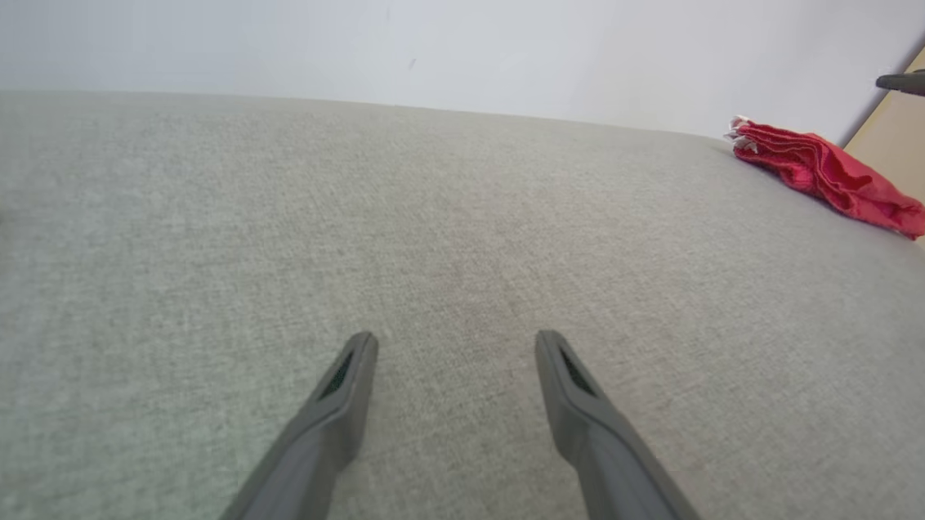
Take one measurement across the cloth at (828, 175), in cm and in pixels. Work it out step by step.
Real size ≈ 4.3 cm
Endpoints: (818, 197), (841, 149)
Apparent size = √((841 - 818)² + (197 - 149)²) = 53 px
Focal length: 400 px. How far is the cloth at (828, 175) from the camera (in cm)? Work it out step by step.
Distance from the camera = focal length · real size / apparent size = 400 · 4.3 / 53 = 32.5 cm
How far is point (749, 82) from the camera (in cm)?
73.4
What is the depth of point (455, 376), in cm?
11.0
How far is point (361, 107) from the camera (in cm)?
26.3
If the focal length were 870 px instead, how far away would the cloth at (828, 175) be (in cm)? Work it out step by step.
Distance from the camera = focal length · real size / apparent size = 870 · 4.3 / 53 = 70.6 cm
